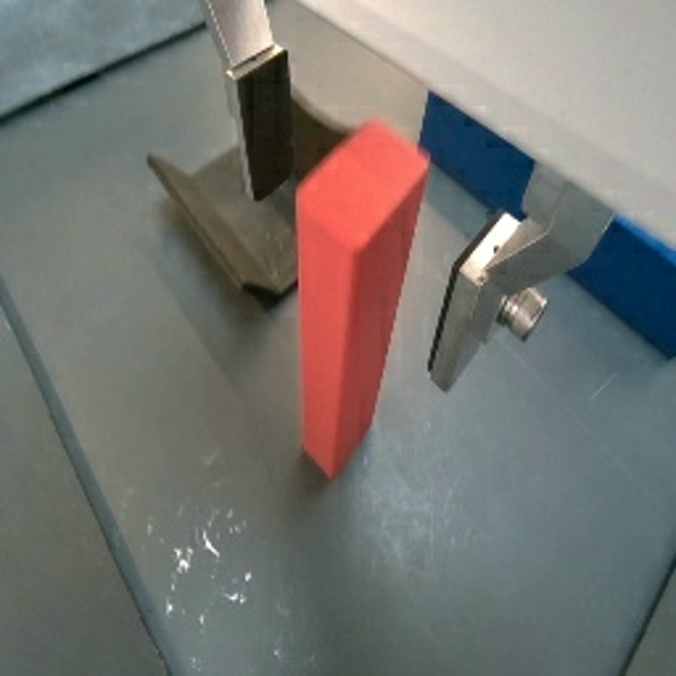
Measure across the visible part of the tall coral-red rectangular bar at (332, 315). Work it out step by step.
Real size ≈ 14.9 cm
Edge pixels: (303, 448), (376, 121)
Size in the image = √((376 − 303)² + (448 − 121)²) = 335 px
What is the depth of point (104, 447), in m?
0.246
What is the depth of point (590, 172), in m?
0.068
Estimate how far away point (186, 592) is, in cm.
21.5
